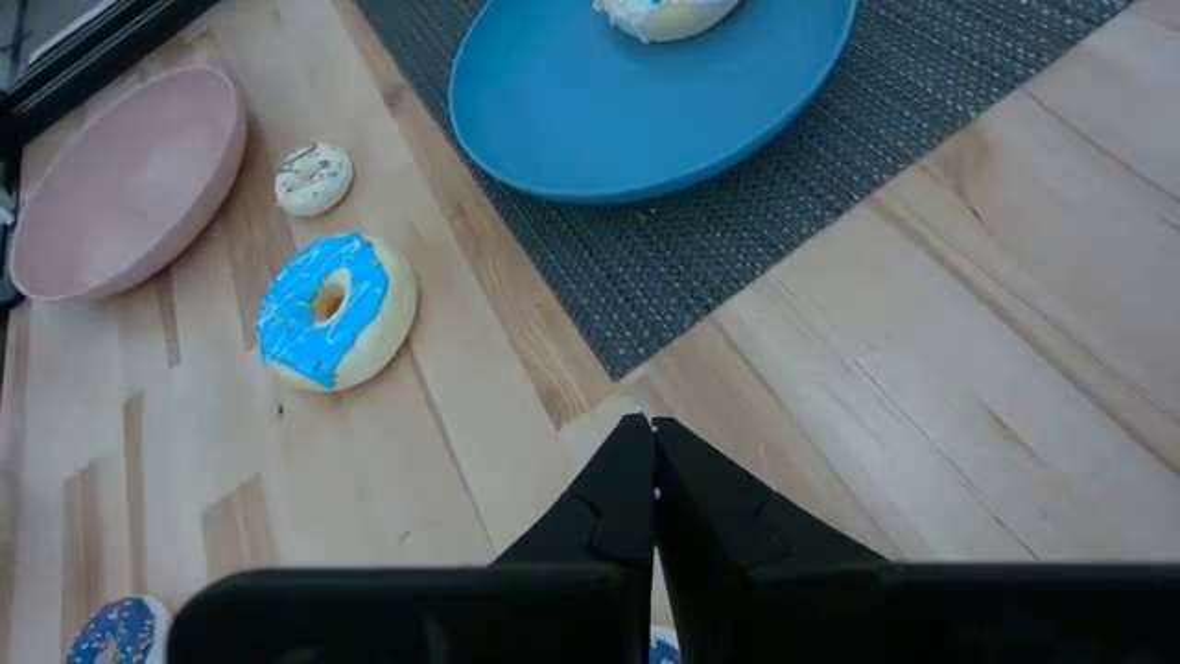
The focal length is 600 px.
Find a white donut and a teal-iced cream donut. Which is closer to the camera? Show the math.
White donut: at (314, 181), depth ≈ 34.9 cm
Teal-iced cream donut: at (338, 307), depth ≈ 29.6 cm
Depths: 29.6 < 34.9
Answer: teal-iced cream donut
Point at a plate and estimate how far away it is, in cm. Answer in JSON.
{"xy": [600, 118], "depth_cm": 30.3}
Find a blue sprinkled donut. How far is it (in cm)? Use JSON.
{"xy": [124, 628], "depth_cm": 25.9}
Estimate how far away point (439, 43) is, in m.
0.39
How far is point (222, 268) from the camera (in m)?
0.37
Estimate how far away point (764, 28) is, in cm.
28.9
